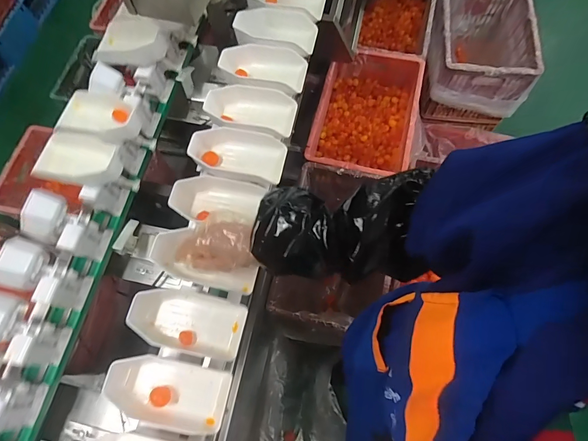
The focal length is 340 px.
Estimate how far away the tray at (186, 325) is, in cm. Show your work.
Edges: (128, 309), (241, 335)
True size ~ 18.3 cm
Size in pixels = sqrt((241 - 128)**2 + (335 - 309)**2) = 116 px
Depth = focal length * true size / size in pixels = 340 * 18.3 / 116 = 53.6 cm
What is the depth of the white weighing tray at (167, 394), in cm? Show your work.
Edges: (104, 378), (225, 407)
True size ~ 18.4 cm
Size in pixels = sqrt((225 - 104)**2 + (407 - 378)**2) = 124 px
Depth = focal length * true size / size in pixels = 340 * 18.4 / 124 = 50.5 cm
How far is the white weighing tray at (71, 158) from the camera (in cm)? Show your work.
Edges: (39, 156), (123, 170)
True size ~ 16.3 cm
Size in pixels = sqrt((123 - 39)**2 + (170 - 156)**2) = 85 px
Depth = focal length * true size / size in pixels = 340 * 16.3 / 85 = 65.2 cm
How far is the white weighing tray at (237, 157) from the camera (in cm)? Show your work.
Edges: (189, 142), (284, 164)
True size ~ 18.7 cm
Size in pixels = sqrt((284 - 189)**2 + (164 - 142)**2) = 98 px
Depth = focal length * true size / size in pixels = 340 * 18.7 / 98 = 64.9 cm
